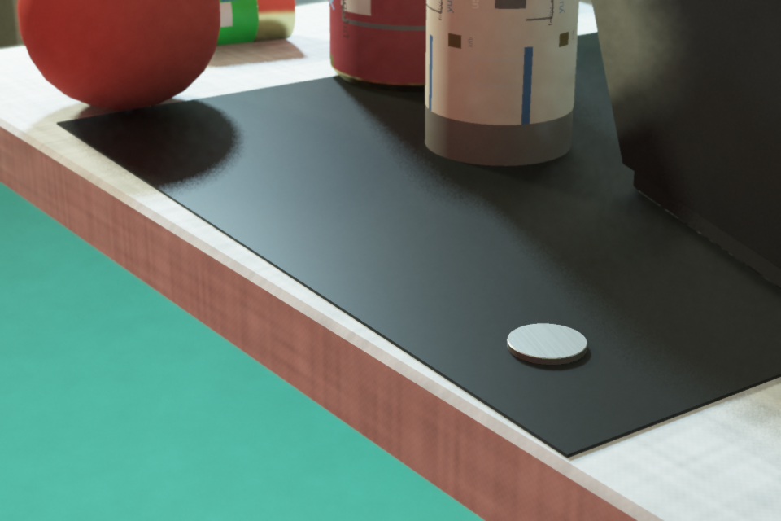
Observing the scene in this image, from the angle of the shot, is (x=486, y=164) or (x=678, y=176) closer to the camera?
(x=678, y=176)

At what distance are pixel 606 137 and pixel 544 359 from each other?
0.631ft

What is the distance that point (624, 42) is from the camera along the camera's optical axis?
1.359ft

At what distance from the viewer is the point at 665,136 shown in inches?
16.16

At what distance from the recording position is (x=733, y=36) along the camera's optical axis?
0.347m

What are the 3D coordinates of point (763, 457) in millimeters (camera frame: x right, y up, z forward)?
(81, -43, 294)

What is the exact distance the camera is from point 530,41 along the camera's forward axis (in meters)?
0.459

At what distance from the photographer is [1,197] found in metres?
2.689

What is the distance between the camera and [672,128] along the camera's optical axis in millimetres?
404

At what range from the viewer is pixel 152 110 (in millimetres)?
539

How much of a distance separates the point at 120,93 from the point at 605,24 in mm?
194

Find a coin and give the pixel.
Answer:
(547, 343)

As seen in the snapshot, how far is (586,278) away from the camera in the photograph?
38.3 centimetres

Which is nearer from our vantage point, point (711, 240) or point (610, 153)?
point (711, 240)

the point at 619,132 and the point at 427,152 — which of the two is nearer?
the point at 619,132

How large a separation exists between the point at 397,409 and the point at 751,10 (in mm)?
132

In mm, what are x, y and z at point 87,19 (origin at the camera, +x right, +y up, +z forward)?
(-112, 89, 496)
